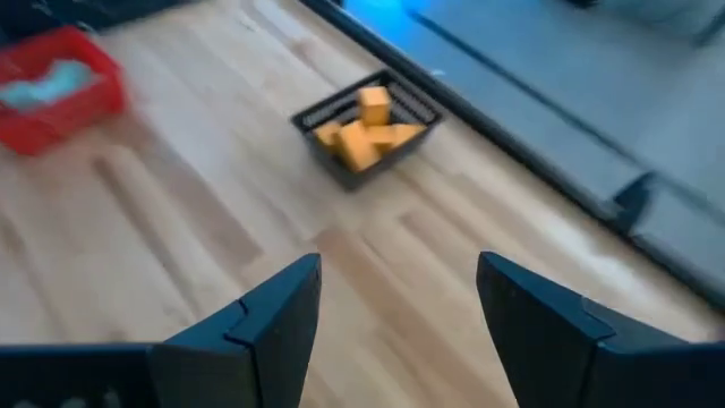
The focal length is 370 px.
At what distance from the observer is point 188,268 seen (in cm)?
37.7

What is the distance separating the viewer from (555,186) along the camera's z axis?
1.558 feet

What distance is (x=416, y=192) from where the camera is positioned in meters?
0.455

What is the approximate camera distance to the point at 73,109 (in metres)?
0.427

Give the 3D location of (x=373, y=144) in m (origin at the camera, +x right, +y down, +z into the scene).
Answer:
(0.003, -0.072, 0.446)

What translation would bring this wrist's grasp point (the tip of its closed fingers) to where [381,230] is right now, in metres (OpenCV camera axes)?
(0.002, 0.011, 0.314)

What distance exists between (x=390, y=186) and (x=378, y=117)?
0.086 m

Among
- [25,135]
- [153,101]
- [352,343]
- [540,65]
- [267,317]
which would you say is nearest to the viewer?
[267,317]

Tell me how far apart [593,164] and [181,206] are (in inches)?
72.52

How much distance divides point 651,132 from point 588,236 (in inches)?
76.12

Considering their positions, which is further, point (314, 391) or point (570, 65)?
point (570, 65)

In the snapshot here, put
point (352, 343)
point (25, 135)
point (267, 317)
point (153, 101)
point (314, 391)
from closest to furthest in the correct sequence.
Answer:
1. point (267, 317)
2. point (314, 391)
3. point (352, 343)
4. point (25, 135)
5. point (153, 101)

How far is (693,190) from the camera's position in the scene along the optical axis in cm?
171.3

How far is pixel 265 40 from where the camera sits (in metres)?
0.581

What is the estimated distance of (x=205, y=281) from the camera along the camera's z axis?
1.218 feet

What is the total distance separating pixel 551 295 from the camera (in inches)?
2.99

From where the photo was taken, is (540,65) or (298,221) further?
(540,65)

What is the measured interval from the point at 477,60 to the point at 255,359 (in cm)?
228.4

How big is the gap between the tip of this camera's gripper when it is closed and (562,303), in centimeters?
4.6

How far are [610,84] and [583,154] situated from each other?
645 mm

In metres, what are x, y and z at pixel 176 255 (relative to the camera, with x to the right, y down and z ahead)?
(-0.203, 0.053, 0.382)

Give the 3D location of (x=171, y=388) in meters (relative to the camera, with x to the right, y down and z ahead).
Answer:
(-0.022, 0.020, 0.040)

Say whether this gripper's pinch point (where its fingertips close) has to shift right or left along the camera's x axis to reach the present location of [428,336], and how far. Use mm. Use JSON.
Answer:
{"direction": "right", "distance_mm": 47}

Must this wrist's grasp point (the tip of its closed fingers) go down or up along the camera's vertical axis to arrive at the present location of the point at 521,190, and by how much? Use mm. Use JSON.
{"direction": "up", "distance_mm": 36}

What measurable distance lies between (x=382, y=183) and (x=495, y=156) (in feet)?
0.541

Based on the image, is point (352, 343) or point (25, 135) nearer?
point (352, 343)

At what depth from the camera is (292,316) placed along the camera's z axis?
7.9 centimetres
